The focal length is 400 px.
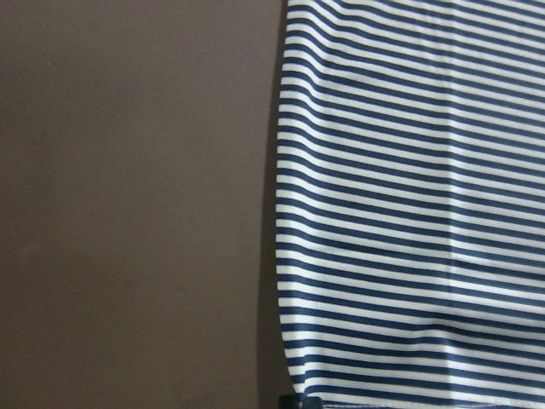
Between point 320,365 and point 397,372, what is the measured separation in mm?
34

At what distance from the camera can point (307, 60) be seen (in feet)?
0.603

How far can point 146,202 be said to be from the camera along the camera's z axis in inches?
6.68

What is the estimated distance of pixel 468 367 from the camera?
0.175m

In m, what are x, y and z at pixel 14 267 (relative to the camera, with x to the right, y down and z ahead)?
(-0.105, 0.025, 0.160)

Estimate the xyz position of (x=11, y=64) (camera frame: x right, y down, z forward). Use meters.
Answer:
(-0.112, -0.061, 0.169)

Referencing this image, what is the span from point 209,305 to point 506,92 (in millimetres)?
177

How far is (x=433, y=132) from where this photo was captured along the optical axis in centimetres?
19.0

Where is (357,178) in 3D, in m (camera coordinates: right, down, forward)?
(0.039, -0.013, 0.183)

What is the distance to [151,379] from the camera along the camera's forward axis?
0.533 feet

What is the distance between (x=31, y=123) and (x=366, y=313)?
0.165 metres

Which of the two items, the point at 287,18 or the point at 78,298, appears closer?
the point at 78,298

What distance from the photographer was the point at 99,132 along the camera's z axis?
170 mm

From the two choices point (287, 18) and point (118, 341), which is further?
point (287, 18)

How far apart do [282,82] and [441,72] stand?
0.080m

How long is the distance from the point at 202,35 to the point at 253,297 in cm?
12.0

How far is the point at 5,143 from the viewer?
0.541 ft

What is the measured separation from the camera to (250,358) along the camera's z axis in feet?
0.552

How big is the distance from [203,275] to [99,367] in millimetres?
55

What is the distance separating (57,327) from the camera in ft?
0.525
